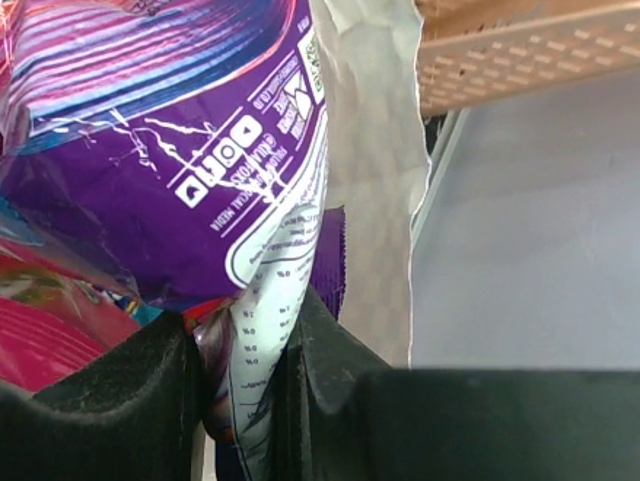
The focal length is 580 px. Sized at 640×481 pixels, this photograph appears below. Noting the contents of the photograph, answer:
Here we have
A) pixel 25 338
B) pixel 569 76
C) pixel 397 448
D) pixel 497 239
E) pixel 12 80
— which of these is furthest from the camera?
pixel 497 239

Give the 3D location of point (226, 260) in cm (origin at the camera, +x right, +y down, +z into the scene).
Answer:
(-1.4, 0.3, 8.6)

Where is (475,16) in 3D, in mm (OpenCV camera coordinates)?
(128, -184, 473)

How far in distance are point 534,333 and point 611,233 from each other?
0.091m

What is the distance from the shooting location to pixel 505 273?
485 millimetres

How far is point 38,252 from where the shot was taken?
0.091 metres

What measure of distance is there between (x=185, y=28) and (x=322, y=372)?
0.056 metres

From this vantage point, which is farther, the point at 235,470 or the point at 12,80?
the point at 235,470

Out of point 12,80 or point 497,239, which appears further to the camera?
point 497,239

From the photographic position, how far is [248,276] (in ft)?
0.293

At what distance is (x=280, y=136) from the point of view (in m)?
0.092

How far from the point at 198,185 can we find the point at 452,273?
1.554 ft

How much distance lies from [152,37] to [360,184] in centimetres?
18.8

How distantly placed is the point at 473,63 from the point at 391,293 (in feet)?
0.679

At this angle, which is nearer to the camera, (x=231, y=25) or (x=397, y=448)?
(x=397, y=448)

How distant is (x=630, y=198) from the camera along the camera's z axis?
1.384 ft

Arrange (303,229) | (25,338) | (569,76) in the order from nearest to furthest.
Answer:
(303,229), (25,338), (569,76)

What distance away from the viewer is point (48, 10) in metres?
0.081

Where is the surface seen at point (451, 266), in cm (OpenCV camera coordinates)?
(12.0, 2.3, 53.9)

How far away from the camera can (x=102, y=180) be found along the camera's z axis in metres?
0.078

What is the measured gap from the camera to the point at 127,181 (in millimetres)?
78

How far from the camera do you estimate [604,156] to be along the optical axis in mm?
451

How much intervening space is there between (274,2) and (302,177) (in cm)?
3.2
